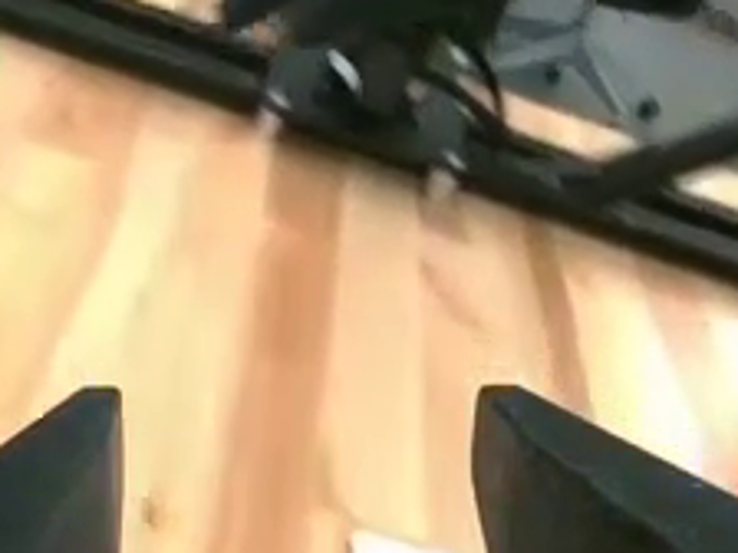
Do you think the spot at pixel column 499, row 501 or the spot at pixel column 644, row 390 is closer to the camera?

spot at pixel column 499, row 501

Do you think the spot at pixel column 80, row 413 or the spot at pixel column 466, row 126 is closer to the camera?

spot at pixel column 80, row 413

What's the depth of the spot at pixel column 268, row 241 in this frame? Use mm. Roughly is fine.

532

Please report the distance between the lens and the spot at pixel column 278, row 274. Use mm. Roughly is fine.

513

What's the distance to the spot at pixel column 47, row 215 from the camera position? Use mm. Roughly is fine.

479

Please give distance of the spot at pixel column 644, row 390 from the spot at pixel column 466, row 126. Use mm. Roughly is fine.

197

